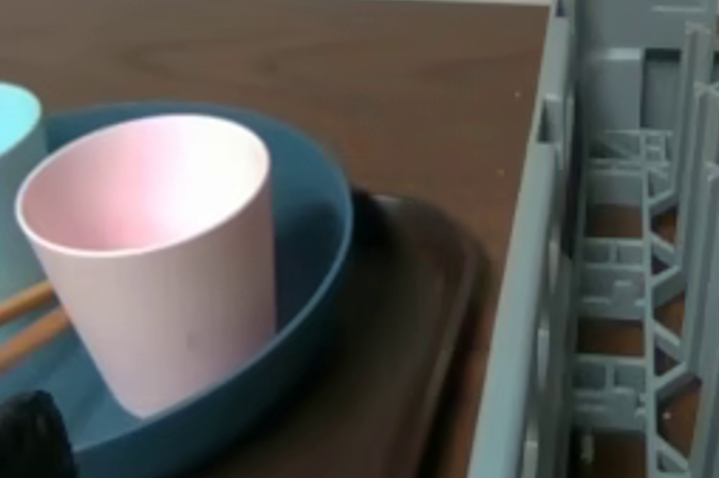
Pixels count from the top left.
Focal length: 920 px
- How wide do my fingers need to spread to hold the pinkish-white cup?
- about 6.8 centimetres
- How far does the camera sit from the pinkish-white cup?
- about 31.5 centimetres
